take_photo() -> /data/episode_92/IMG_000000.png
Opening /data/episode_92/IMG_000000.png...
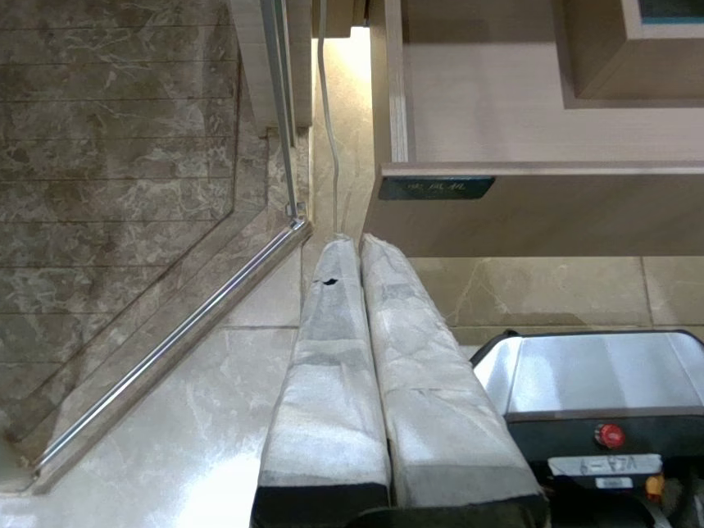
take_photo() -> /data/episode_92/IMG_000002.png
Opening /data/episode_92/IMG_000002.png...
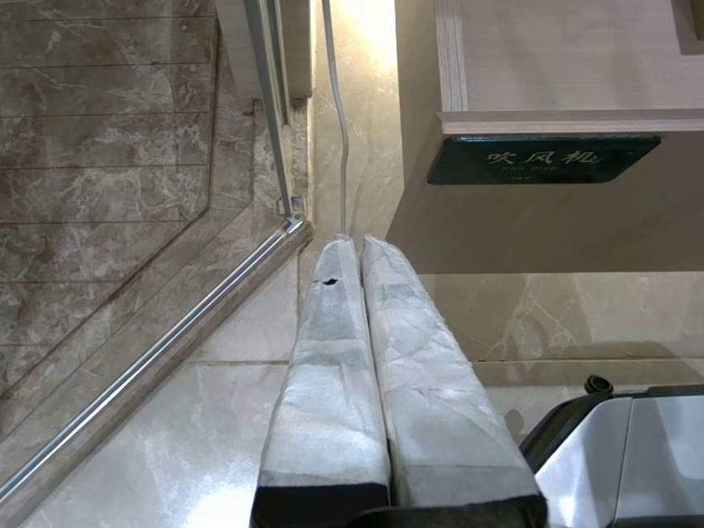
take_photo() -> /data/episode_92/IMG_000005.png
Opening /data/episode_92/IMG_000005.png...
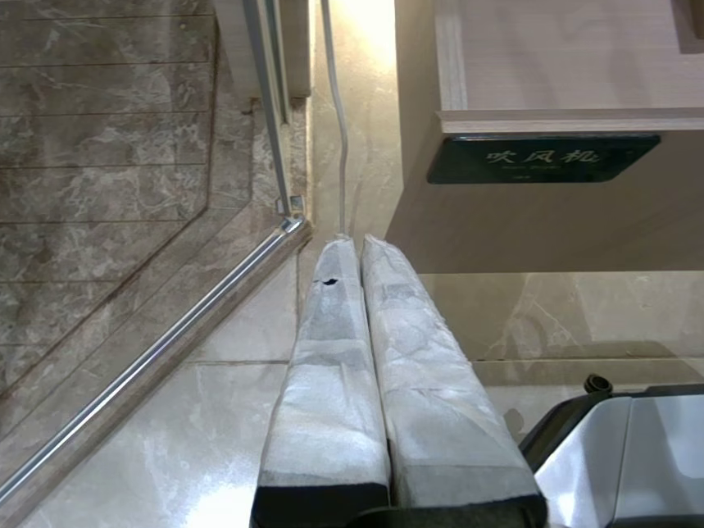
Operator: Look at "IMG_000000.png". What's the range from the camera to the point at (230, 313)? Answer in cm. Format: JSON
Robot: {"result_cm": 81.8}
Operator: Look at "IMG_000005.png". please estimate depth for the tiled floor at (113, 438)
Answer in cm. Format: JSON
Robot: {"result_cm": 57.3}
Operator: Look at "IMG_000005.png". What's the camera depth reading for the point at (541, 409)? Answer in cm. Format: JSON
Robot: {"result_cm": 62.8}
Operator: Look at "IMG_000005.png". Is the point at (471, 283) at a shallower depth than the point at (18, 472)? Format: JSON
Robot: {"result": false}
